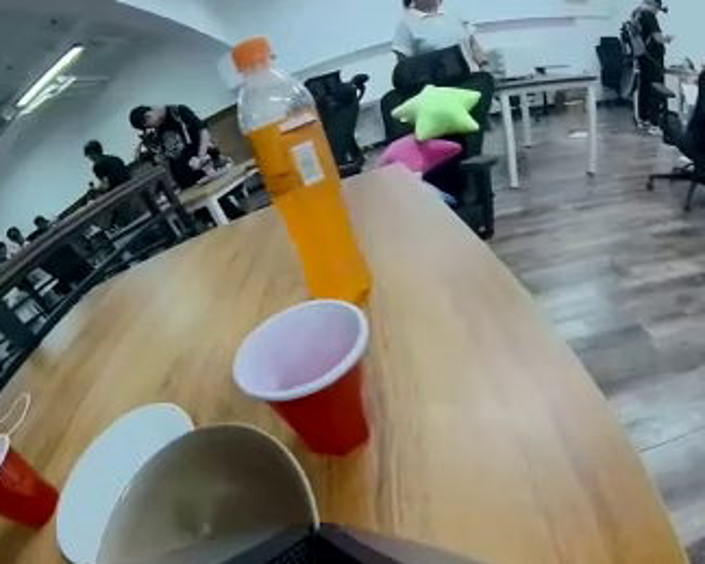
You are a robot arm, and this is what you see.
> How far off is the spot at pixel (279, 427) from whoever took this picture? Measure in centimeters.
23.0 centimeters
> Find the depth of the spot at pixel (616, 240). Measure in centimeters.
167.5 centimeters
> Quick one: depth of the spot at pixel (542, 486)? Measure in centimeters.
14.2 centimeters
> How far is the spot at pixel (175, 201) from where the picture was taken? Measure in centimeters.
182.8 centimeters
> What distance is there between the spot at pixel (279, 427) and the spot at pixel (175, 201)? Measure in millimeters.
1969 millimeters
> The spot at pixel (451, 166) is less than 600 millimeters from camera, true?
No
